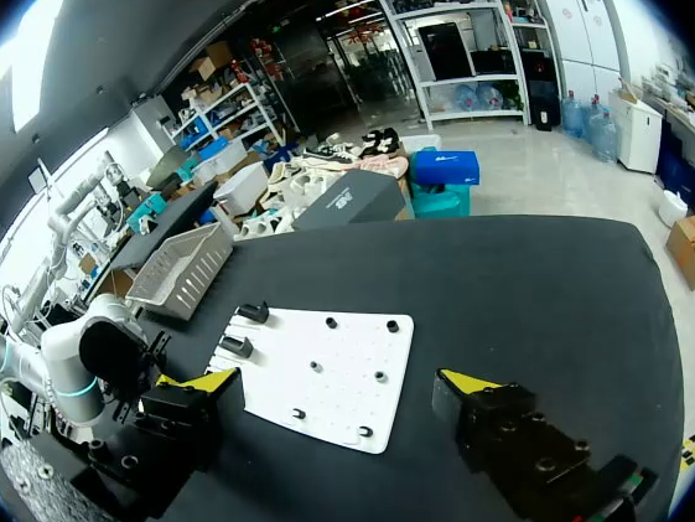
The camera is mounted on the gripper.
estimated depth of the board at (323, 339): 12.4 in
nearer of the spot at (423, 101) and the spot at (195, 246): the spot at (195, 246)
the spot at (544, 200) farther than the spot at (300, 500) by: 44.9 in
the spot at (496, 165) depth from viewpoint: 69.0 in
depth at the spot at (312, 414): 9.7 in
